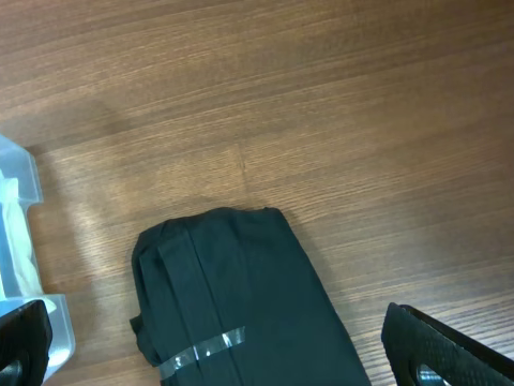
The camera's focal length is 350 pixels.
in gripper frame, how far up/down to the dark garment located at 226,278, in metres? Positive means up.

-0.131

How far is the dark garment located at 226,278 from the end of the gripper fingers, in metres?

0.225

